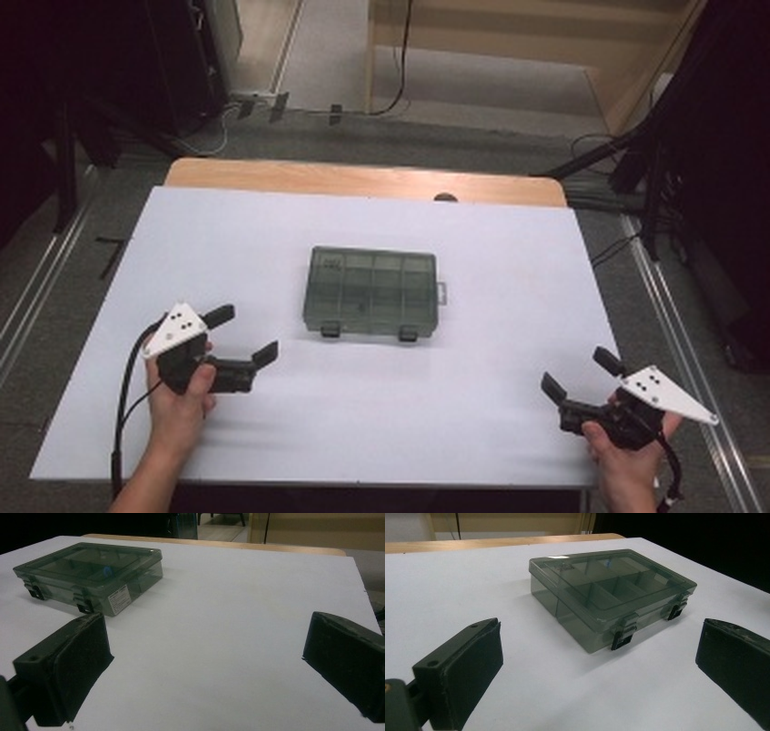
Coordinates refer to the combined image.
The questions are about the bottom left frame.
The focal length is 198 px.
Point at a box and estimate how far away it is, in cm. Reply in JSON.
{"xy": [90, 571], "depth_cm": 30.0}
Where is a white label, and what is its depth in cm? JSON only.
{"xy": [119, 598], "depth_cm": 26.8}
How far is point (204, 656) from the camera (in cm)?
20.2
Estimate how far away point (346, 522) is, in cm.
120.8
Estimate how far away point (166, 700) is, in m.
0.167
